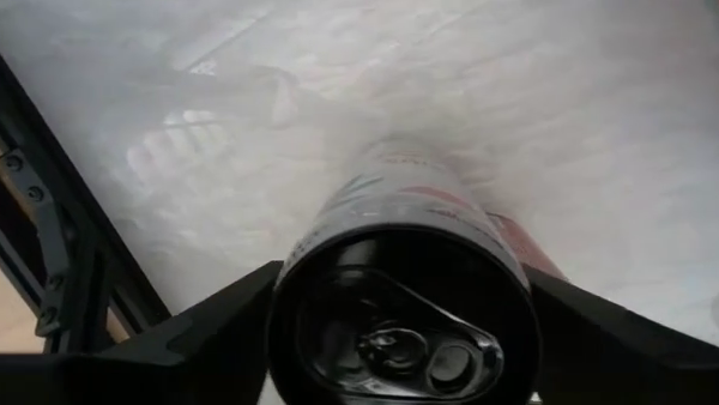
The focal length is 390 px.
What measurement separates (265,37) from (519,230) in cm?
17.5

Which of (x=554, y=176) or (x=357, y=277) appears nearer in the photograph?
(x=357, y=277)

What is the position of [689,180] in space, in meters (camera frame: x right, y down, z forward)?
(0.179, -0.012, 0.210)

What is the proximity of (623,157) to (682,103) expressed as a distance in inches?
1.45

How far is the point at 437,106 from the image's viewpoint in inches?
8.24

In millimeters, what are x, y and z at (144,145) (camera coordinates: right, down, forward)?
(-129, -34, 230)

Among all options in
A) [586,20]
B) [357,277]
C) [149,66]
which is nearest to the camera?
[357,277]

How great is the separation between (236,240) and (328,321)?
7.00 inches

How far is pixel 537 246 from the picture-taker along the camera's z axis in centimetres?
21.7

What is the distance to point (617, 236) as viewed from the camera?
8.69 inches

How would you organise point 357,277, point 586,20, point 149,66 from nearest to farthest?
point 357,277, point 586,20, point 149,66

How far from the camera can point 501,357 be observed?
77 millimetres

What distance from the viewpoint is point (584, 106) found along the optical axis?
0.668ft

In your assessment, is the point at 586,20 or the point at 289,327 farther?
the point at 586,20

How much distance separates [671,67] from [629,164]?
0.051 m

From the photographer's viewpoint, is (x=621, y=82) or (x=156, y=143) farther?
(x=156, y=143)

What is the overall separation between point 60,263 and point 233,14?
170 millimetres

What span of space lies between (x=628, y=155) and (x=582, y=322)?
17.8 cm

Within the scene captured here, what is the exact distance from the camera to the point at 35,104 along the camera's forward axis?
228 millimetres

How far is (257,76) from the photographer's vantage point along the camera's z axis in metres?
0.213

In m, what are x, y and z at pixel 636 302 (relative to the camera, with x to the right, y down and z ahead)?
(0.166, 0.060, 0.231)

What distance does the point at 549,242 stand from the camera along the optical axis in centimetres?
22.5

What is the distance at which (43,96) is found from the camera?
0.744 feet
